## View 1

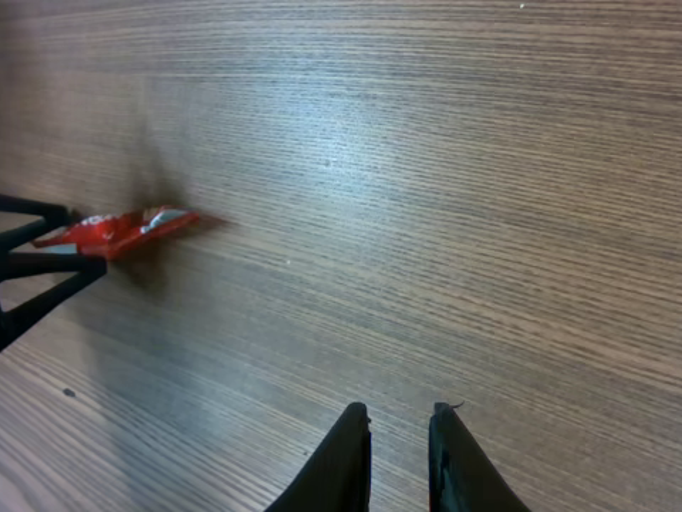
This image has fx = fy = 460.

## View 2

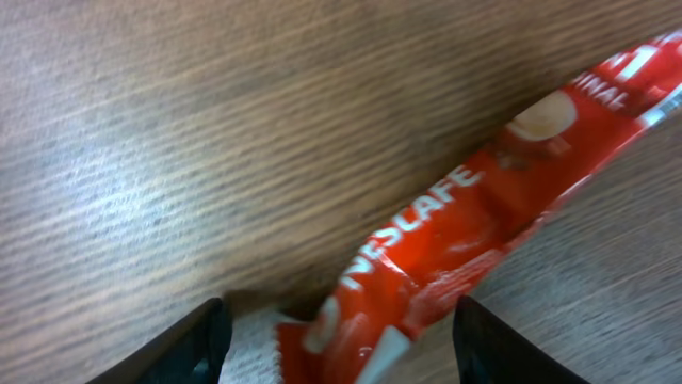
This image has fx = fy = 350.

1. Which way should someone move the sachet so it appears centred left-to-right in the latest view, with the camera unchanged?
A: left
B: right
A
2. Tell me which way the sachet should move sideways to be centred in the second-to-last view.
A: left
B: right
B
